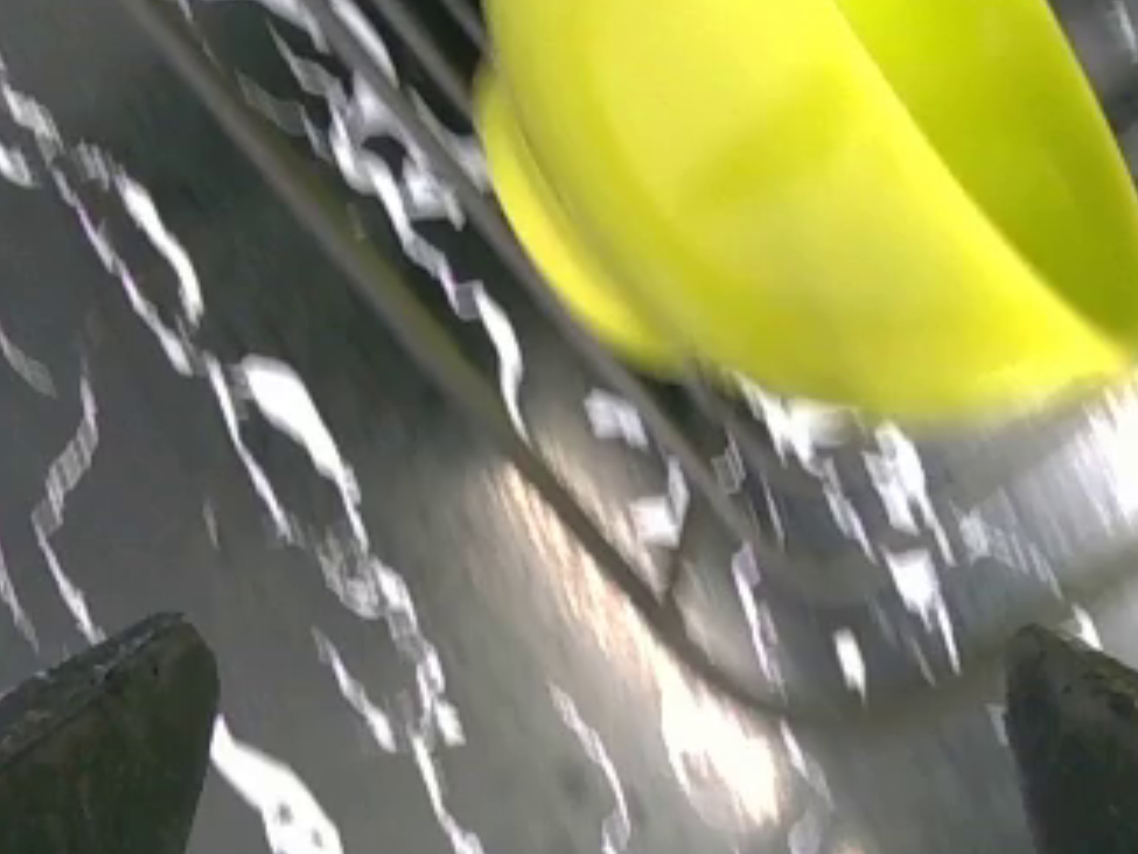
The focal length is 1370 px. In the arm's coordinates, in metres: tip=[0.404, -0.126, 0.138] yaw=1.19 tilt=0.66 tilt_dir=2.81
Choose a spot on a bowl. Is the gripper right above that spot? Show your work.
Bowl: at (803, 148)
Going straight down, the gripper lands at: (644, 440)
Gap right in the image ≈ 0.018 m
Gap up in the image ≈ 0.052 m
Image right, in the arm's axes = (cos(yaw), sin(yaw)) = (cos(1.19), sin(1.19)) = (0.372, 0.928)
Image up, in the arm's axes = (-sin(yaw), cos(yaw)) = (-0.928, 0.372)
Move = gap right × image right + gap up × image up = 0.018 × (0.372, 0.928) + 0.052 × (-0.928, 0.372) = (-0.042, 0.036) m
Goal = tip + move = (0.404, -0.126) + (-0.042, 0.036) = (0.362, -0.090) m
Distance to move = √((-0.042)² + 0.036²) = 0.055 m
Lined up (within 0.02 m)? 0.055 ≥ 0.02, so no
